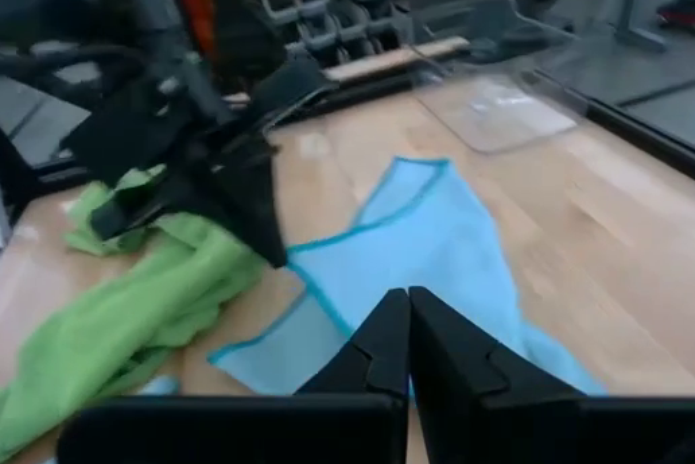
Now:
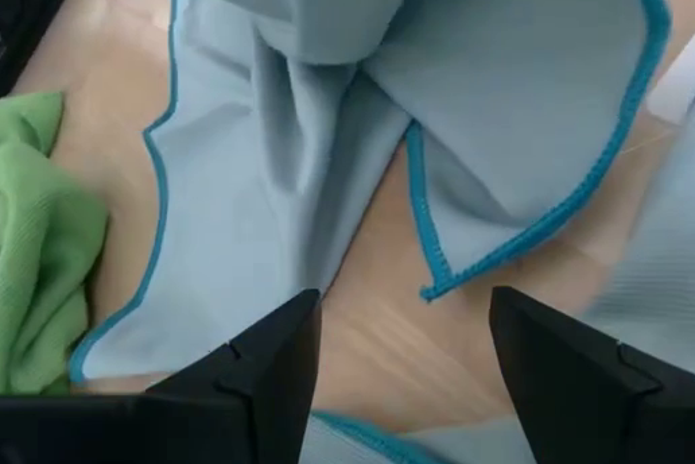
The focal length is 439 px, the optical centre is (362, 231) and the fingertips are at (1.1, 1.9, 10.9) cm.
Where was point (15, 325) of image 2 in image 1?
[184, 302]
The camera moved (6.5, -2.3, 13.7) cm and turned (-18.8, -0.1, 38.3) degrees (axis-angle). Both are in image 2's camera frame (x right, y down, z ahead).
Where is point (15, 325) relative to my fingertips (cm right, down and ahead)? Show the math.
In image 1: (184, 302)
Lens distortion: small
Corrected for the turn = (184, 302) rotated by (18.8, 0.1, -38.3) degrees = (225, 259)
Shift in x = 225 − 15 = 210 px
Pixels from centre = 225 − 362 = -137 px
Depth = (focal length × move right − pixels from centre × move ahead) ÷ shift = (439 × 6.5 − (-137) × 13.7) ÷ 210 = (2853.5 − (-1876.9)) ÷ 210 = 4730.4 ÷ 210 = 22.5 cm
Right of the camera ≈ -18.1 cm
Down from the camera ≈ 4.9 cm
Offset = (right, down, depth) − fingertips = (-18.1, 4.9, 22.5) − (1.1, 1.9, 10.9) = (-19.2, 3.0, 11.6) cm
Is that point where the fingertips would close? no
